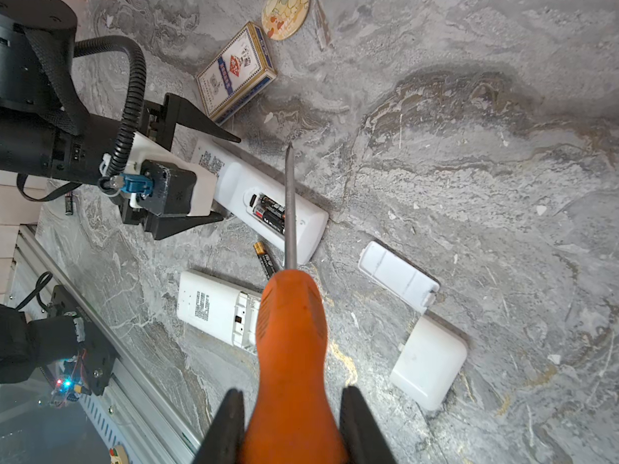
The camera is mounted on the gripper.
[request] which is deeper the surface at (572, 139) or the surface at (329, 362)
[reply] The surface at (329, 362).
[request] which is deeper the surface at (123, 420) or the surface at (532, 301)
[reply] The surface at (123, 420).
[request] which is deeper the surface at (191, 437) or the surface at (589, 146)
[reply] The surface at (191, 437).
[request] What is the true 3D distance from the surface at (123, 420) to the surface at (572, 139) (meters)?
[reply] 0.554 m.
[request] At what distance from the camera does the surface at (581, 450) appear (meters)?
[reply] 0.215 m.
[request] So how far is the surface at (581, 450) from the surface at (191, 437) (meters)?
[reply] 0.351 m.
